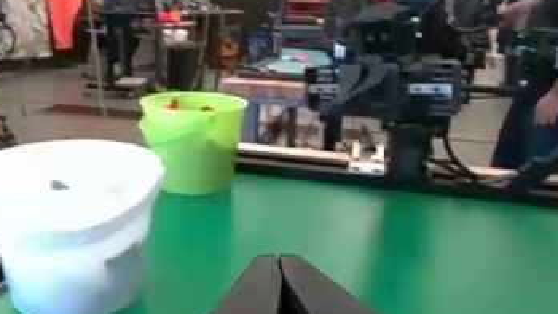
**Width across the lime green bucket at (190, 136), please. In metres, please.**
That'd be about 0.12 m.

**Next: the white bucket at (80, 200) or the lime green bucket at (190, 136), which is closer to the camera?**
It looks like the white bucket is nearer.

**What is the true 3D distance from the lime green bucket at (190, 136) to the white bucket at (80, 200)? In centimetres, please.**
It comes to 30 cm.

